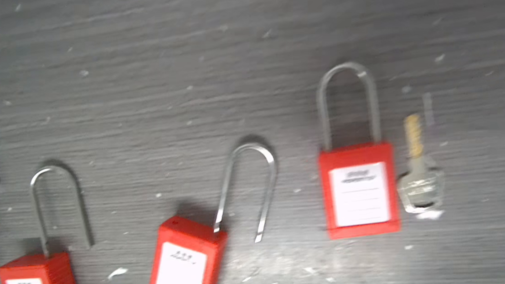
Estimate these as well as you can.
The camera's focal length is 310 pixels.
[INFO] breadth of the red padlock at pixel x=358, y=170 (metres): 0.037
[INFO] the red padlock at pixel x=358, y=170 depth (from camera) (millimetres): 160
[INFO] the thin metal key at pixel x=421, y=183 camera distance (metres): 0.176
